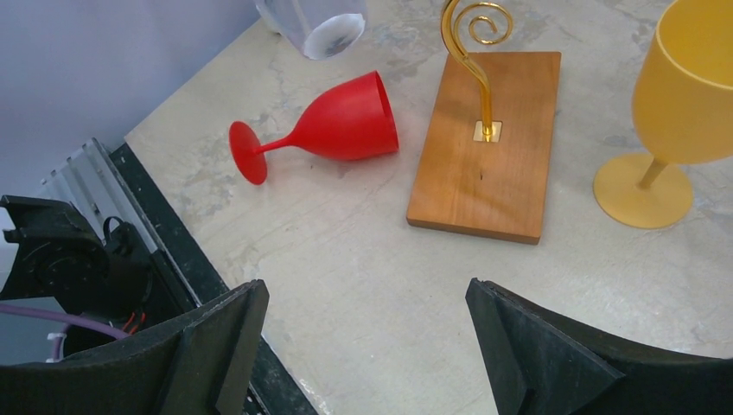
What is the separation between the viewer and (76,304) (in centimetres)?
34.1

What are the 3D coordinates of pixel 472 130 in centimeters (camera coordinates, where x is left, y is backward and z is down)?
(-10.0, -37.9, -8.3)

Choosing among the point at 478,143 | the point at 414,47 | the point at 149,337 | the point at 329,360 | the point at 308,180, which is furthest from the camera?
the point at 414,47

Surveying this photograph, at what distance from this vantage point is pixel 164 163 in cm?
51.5

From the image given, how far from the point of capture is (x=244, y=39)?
0.587 metres

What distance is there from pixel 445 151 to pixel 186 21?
0.457m

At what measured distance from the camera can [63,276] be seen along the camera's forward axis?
317 millimetres

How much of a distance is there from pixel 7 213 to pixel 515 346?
38.8 centimetres

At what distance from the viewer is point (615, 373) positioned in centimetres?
6.1

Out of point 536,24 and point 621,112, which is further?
point 536,24

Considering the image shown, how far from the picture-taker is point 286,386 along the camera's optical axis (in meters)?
0.340

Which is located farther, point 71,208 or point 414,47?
point 414,47

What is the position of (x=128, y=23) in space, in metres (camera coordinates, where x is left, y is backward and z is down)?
(0.340, -0.514, -0.262)

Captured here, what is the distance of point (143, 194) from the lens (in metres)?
0.503

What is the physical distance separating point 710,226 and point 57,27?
736 millimetres

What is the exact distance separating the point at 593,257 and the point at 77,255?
17.38 inches

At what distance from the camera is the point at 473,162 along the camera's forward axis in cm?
36.3

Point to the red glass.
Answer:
(337, 130)
